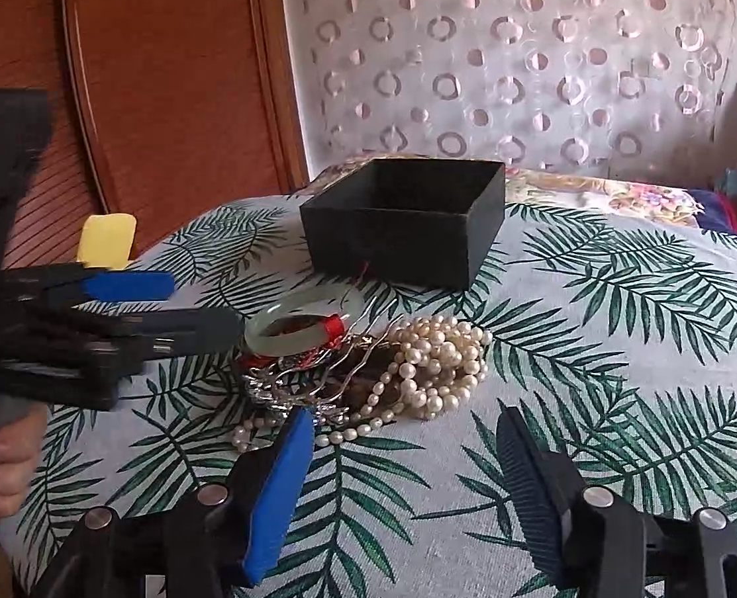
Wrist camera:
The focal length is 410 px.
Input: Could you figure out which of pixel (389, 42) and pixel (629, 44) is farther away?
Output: pixel (389, 42)
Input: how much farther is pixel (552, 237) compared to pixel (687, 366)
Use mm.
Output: 145 mm
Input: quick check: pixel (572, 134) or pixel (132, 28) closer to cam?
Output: pixel (132, 28)
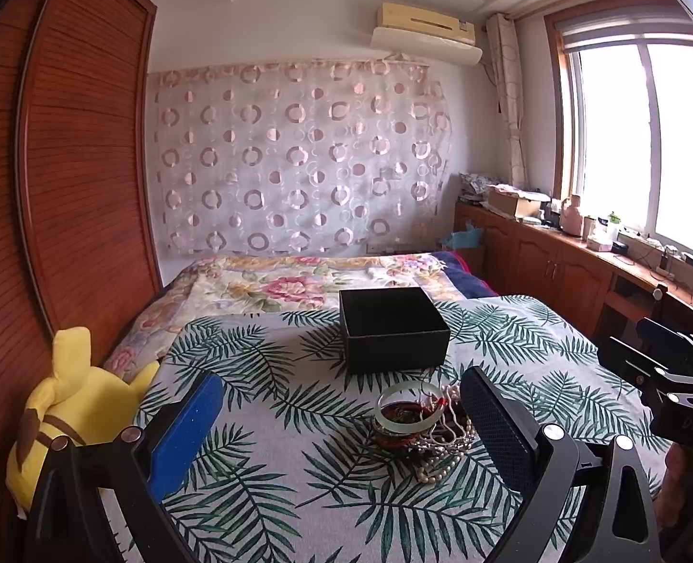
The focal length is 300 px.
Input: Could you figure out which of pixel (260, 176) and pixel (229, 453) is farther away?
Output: pixel (260, 176)
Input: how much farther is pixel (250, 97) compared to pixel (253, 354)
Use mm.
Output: 1353 mm
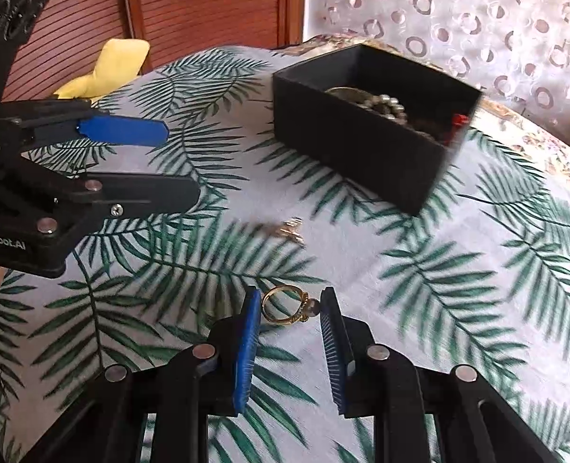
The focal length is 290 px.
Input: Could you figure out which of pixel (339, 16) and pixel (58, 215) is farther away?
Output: pixel (339, 16)
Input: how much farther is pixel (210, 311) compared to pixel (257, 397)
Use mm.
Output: 26 mm
